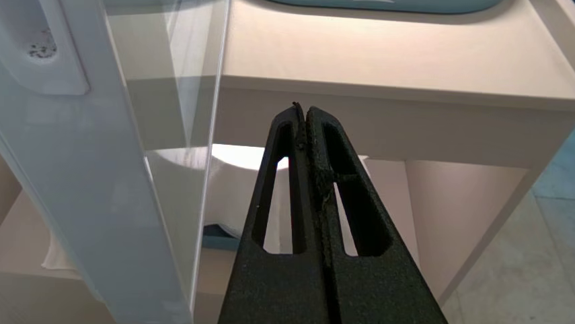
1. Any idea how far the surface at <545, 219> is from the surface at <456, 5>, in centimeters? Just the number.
117.1
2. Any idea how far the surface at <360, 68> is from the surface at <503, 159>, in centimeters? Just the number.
19.3
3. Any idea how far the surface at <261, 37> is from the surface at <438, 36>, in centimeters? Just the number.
17.9
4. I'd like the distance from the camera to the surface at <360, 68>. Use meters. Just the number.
0.402
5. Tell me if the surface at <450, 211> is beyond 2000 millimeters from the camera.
no
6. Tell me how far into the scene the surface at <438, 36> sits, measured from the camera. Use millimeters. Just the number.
443
